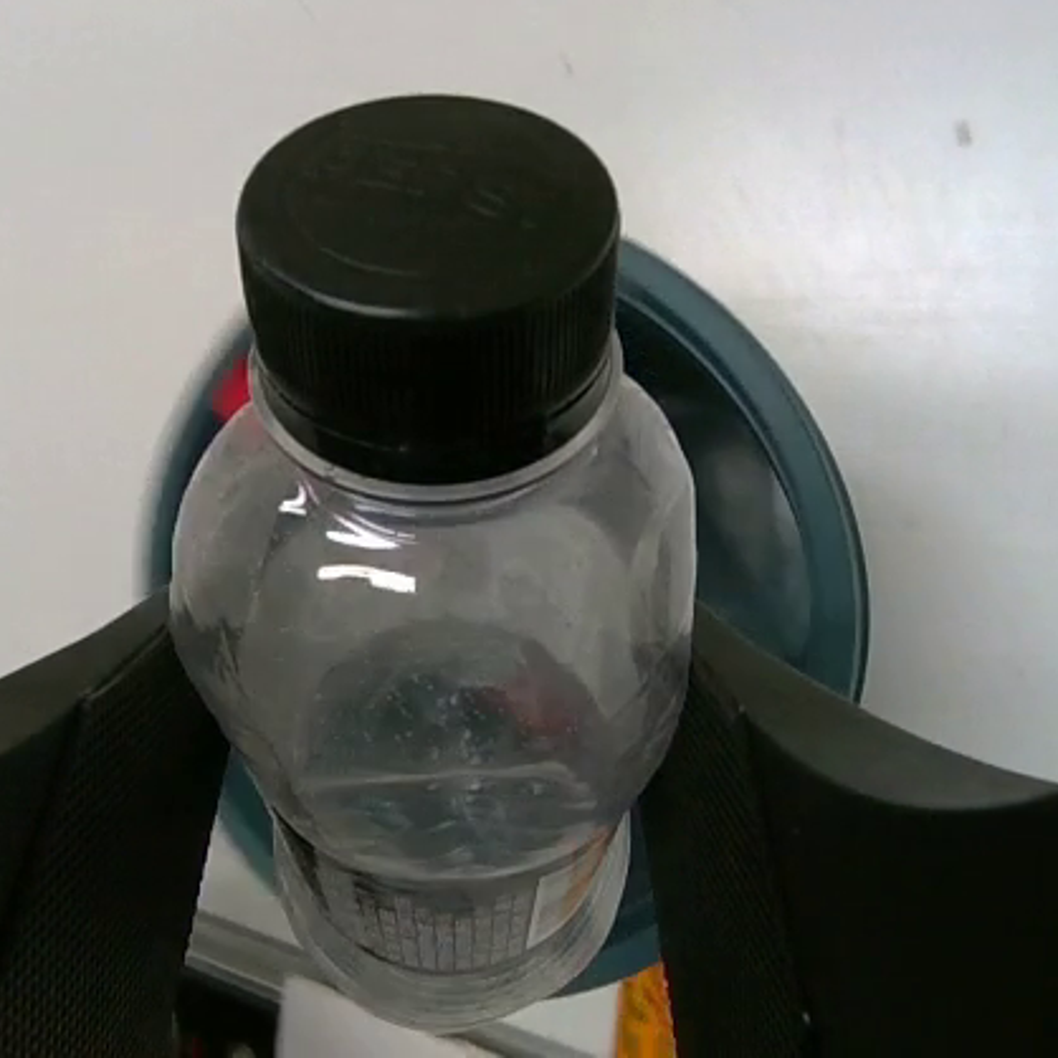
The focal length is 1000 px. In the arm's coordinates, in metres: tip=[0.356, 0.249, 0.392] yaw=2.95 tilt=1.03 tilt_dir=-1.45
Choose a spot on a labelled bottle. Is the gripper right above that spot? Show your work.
Labelled bottle: pixel (434, 550)
Where the gripper would land: (822, 549)
Error right in the picture ~ 0.029 m (measured parallel to the ground, though from here the point appears left of the landing spot)
Error up in the picture ~ 0.005 m
Picture right, in the arm's axes = (cos(yaw), sin(yaw)) = (cos(2.95), sin(2.95)) = (-0.982, 0.190)
Picture up, in the arm's axes = (-sin(yaw), cos(yaw)) = (-0.190, -0.982)
Move = error right * picture right + error up * picture up = 0.029 * (-0.982, 0.190) + 0.005 * (-0.190, -0.982) = (-0.029, 0.001) m
New position = tip + move = (0.356, 0.249) + (-0.029, 0.001) = (0.327, 0.250) m
Length of the move = sqrt((-0.029)**2 + 0.001**2) = 0.029 m
Lined up (within 0.02 m)? 0.029 >= 0.02, so no
